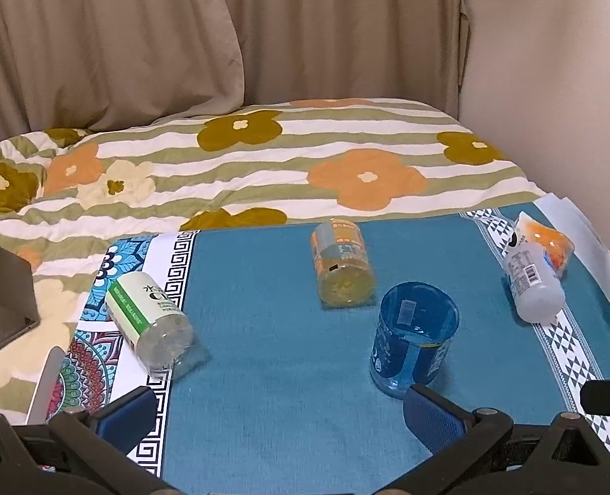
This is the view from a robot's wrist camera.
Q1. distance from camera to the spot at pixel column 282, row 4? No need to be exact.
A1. Approximately 122 cm.

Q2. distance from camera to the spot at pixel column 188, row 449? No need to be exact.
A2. Approximately 28 cm.

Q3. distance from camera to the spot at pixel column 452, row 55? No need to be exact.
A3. Approximately 132 cm.

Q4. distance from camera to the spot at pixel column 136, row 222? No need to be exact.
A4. Approximately 85 cm.

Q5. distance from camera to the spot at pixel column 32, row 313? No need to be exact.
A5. Approximately 62 cm.

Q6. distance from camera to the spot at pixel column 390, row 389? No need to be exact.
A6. Approximately 31 cm.

